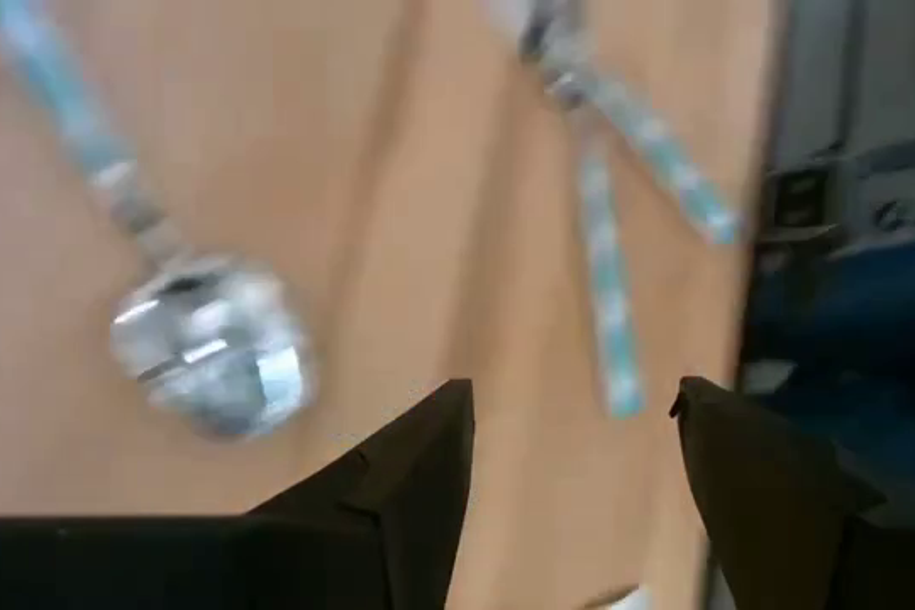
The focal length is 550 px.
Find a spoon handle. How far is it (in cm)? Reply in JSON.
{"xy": [26, 33], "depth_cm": 13.8}
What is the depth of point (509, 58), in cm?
23.3
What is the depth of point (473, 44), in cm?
22.3
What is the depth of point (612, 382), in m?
0.27
